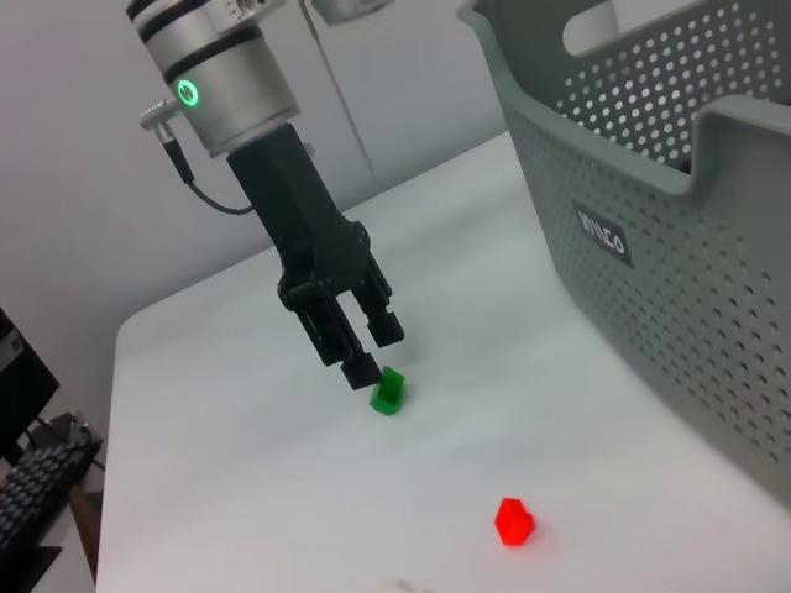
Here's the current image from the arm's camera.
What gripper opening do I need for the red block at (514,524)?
roughly 17 mm
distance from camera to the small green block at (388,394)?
roughly 485 mm
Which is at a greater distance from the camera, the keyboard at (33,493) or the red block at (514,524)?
the keyboard
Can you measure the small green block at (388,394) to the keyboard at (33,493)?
roughly 666 mm
